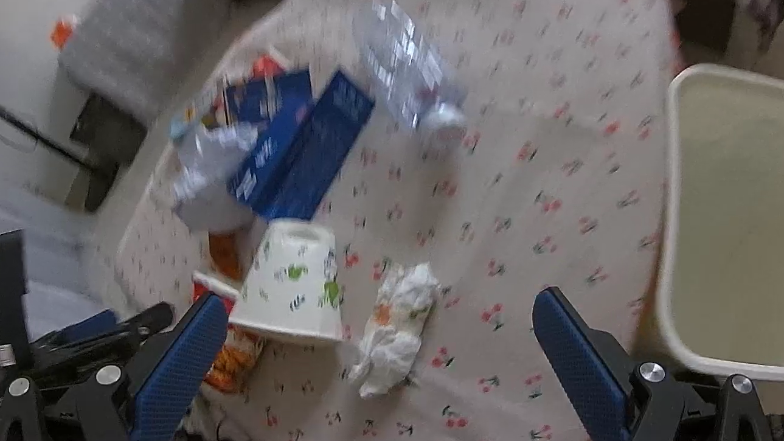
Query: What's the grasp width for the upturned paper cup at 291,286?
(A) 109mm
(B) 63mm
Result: (B) 63mm
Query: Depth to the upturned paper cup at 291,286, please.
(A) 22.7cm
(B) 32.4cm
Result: (A) 22.7cm
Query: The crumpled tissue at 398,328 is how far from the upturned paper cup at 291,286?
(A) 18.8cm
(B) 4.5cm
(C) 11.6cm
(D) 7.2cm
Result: (D) 7.2cm
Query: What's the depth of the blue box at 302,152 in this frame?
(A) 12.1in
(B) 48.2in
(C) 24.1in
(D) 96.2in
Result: (A) 12.1in
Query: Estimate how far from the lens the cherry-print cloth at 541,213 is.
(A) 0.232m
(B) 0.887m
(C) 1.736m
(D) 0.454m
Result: (A) 0.232m
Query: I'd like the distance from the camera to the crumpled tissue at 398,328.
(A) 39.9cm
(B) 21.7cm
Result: (B) 21.7cm
